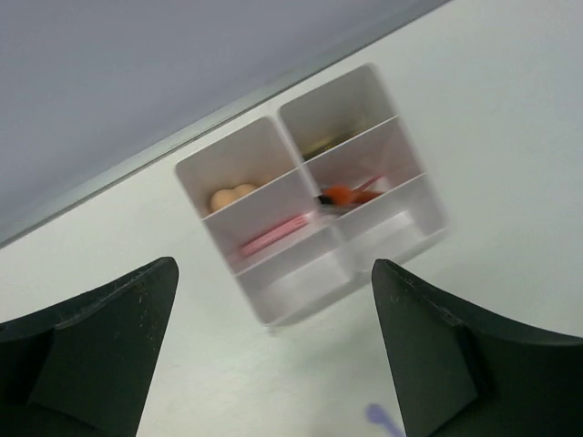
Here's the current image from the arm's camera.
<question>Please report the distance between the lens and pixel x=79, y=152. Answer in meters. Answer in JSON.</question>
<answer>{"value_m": 0.435}</answer>
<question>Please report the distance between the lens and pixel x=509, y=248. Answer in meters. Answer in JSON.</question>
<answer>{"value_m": 0.361}</answer>
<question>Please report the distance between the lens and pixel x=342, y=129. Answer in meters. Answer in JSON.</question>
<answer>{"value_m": 0.369}</answer>
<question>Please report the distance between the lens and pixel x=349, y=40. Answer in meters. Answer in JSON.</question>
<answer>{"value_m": 0.487}</answer>
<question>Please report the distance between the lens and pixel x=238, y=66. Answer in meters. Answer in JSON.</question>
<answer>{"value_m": 0.439}</answer>
